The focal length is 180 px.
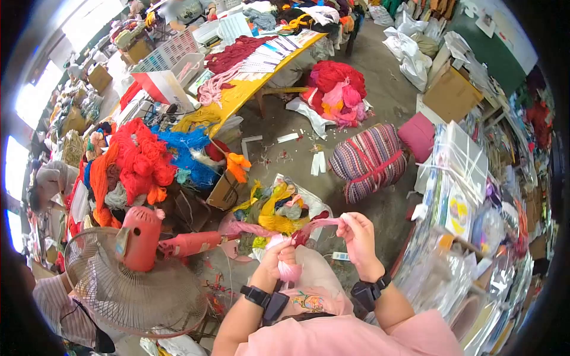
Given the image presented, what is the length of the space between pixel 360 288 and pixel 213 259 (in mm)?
1169

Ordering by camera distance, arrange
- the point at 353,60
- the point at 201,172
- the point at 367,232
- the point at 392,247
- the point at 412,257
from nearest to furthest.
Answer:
1. the point at 367,232
2. the point at 412,257
3. the point at 201,172
4. the point at 392,247
5. the point at 353,60

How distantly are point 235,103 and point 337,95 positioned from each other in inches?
30.00

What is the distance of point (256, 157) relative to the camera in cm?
136.2

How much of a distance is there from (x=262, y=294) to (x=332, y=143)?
124.7cm

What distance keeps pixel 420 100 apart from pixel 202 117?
2.159 m

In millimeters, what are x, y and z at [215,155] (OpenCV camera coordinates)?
(-417, -133, 1030)

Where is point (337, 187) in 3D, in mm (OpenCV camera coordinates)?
(382, 65, 1304)

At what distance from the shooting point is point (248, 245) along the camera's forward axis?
110.4cm

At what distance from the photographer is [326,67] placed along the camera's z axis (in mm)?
1094

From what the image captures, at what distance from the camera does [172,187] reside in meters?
0.924

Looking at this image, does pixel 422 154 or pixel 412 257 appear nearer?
pixel 412 257

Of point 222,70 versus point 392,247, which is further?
point 392,247

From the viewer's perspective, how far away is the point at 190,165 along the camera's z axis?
754mm

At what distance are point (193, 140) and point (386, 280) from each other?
84.2 cm

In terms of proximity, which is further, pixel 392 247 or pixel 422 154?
pixel 392 247

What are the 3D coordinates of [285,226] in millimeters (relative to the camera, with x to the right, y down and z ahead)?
(3, 317, 1173)

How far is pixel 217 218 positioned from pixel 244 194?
0.893 feet

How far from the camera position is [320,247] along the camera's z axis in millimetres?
1169

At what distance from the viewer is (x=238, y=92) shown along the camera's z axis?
87.7 cm

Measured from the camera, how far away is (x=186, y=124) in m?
0.754

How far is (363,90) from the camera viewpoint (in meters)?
1.230

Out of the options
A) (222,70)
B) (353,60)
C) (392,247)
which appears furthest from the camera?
(353,60)
